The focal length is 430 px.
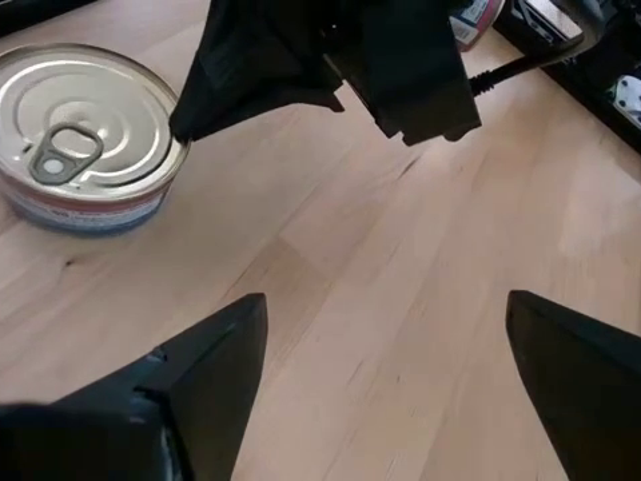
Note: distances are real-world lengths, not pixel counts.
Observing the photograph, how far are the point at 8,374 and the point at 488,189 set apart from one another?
33.7 cm

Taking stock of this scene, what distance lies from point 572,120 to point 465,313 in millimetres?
328

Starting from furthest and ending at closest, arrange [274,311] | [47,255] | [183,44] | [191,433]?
[183,44]
[274,311]
[47,255]
[191,433]

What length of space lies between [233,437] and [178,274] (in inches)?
5.85

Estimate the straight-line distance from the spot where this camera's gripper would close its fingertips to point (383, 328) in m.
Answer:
0.16

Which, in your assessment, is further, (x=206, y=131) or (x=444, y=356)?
(x=444, y=356)

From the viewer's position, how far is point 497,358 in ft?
0.93

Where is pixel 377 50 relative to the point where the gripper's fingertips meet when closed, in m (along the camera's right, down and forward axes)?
(0.004, -0.087, 0.047)

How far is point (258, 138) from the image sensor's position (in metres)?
0.29

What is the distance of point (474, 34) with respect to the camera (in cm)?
37.1

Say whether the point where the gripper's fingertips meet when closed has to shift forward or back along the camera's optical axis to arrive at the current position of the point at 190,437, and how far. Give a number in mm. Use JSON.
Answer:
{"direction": "back", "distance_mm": 38}

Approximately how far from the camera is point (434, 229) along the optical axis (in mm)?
314

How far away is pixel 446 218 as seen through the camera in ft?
1.06

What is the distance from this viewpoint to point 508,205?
361 mm

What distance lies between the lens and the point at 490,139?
0.40m

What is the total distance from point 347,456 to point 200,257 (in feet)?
0.42

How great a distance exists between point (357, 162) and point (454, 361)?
151mm

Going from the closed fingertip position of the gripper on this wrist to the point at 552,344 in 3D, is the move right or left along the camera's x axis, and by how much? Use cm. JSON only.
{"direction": "right", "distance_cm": 3.0}

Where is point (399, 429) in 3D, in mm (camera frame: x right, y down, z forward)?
(43, 102, 234)

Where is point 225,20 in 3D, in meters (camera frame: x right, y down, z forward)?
(-0.041, -0.095, 0.189)

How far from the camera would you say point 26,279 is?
199 mm

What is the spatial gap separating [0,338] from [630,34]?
1.914 ft

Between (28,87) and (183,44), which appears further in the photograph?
(183,44)

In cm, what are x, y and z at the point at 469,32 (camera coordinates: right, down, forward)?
(12.9, -18.0, 36.9)

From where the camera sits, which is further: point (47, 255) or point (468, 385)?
point (468, 385)

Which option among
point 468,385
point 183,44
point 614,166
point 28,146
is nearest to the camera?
point 28,146

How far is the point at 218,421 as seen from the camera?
8.1cm
